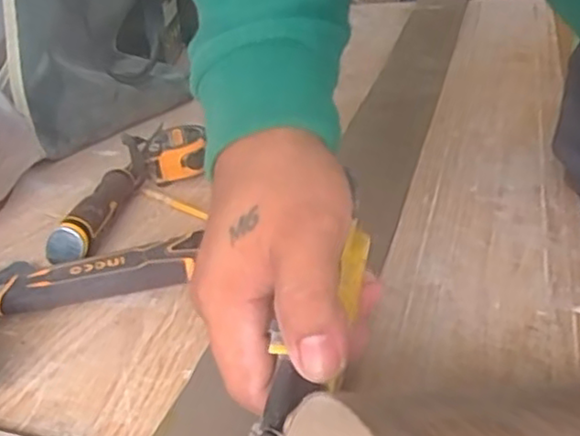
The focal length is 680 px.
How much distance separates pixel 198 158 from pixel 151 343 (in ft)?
0.81

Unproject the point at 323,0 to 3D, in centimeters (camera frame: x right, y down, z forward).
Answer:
(1.4, -10.4, 34.0)

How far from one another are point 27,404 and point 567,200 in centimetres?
42.1

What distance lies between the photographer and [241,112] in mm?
311

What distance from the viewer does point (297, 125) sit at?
306 mm

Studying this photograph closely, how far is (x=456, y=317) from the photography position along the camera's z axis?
0.43 metres

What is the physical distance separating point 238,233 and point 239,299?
1.07 inches

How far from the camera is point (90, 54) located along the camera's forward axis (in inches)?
26.95

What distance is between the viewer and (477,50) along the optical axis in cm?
95.1

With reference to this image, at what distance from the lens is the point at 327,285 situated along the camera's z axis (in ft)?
0.83

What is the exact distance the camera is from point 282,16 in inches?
12.86

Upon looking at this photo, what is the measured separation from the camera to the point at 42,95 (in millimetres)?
653

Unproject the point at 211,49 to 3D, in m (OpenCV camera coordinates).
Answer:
(-0.039, -0.080, 0.325)

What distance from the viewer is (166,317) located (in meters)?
0.43

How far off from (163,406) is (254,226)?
14.2 cm

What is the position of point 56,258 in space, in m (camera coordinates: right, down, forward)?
(-0.171, 0.029, 0.476)

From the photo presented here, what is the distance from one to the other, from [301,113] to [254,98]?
2.2 centimetres
